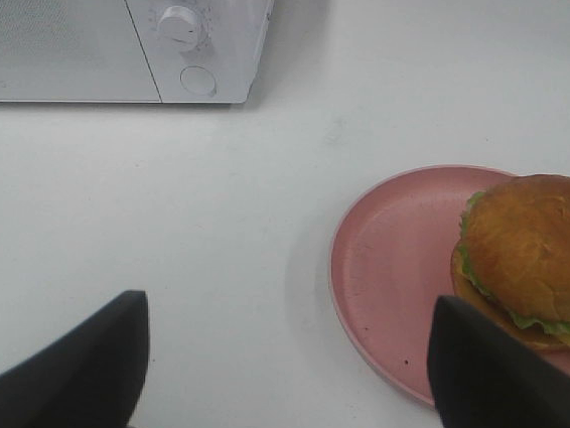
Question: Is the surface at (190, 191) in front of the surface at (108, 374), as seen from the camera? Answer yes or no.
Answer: No

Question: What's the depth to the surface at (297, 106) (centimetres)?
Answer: Approx. 52.2cm

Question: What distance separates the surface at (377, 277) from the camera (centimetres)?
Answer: Approx. 38.6cm

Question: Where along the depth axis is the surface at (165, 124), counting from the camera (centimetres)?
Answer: Approx. 53.9cm

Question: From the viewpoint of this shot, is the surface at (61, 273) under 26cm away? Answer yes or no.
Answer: No

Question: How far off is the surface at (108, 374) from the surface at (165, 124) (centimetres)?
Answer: Approx. 46.4cm

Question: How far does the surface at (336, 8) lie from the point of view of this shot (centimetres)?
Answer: Approx. 61.7cm

